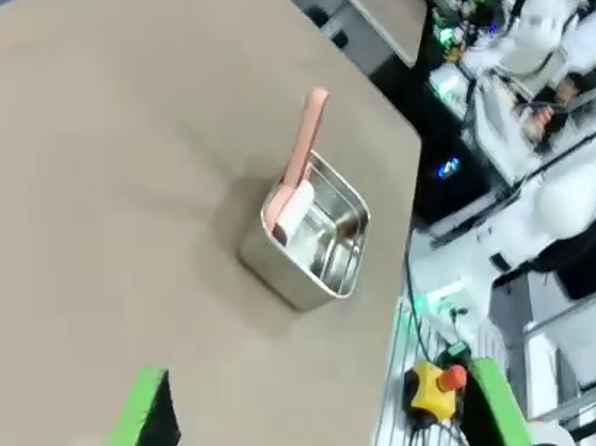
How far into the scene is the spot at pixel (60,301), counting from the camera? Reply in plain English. Roughly 363 millimetres from the viewpoint.
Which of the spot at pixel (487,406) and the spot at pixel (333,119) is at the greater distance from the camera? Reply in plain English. The spot at pixel (333,119) is more distant.
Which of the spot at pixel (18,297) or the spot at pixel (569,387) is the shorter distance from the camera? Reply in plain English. The spot at pixel (18,297) is the nearer one.
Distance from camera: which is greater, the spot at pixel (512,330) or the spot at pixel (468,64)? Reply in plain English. The spot at pixel (468,64).
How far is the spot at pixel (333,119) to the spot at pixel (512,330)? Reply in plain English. I'd say 802 millimetres.
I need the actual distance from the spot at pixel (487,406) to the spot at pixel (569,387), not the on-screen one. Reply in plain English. About 1450 millimetres, straight-line.
